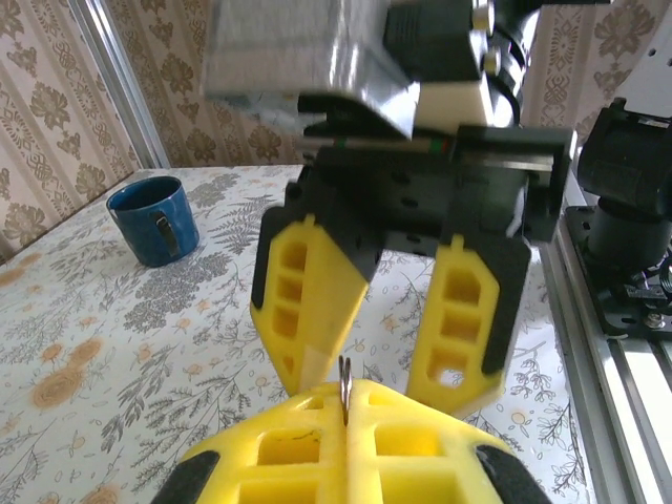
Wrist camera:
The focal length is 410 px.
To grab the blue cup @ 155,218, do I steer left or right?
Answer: Left
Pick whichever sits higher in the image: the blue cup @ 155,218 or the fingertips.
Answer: The blue cup @ 155,218
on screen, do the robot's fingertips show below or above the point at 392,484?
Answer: Above
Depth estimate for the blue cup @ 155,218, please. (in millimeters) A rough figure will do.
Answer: ~466 mm
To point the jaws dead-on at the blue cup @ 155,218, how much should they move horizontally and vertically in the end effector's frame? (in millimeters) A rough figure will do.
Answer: 213 mm to the left, then 97 mm down
